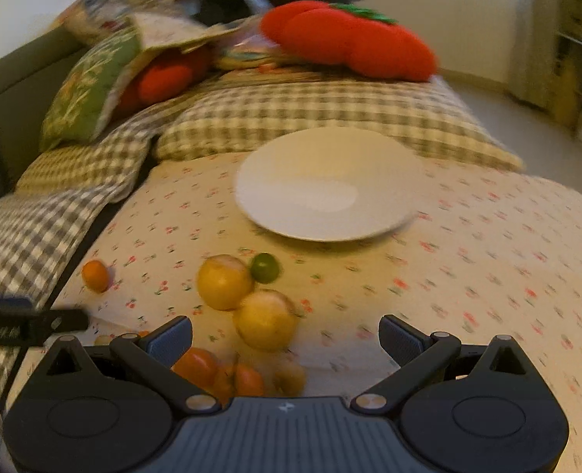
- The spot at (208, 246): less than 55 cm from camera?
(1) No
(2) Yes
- (2) Yes
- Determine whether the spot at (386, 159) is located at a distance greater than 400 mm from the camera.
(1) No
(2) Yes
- (1) No
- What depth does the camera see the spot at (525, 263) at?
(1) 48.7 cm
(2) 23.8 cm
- (2) 23.8 cm
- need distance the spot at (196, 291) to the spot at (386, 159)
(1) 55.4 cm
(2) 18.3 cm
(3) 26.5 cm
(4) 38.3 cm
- (3) 26.5 cm
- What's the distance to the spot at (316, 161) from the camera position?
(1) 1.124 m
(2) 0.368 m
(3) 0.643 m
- (2) 0.368 m
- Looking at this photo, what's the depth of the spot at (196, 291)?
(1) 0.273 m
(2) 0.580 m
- (1) 0.273 m
